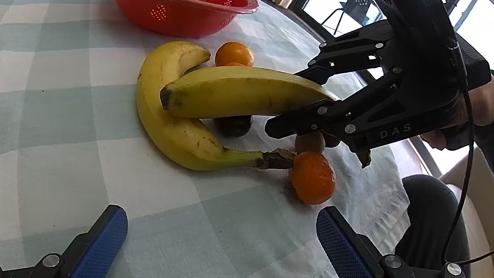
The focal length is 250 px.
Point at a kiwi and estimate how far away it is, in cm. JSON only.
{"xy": [309, 143], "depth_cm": 19.0}
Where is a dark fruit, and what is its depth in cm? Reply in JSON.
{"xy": [233, 126], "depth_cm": 18.2}
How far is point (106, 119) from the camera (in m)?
0.159
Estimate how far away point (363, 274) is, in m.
0.066
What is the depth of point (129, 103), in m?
0.176
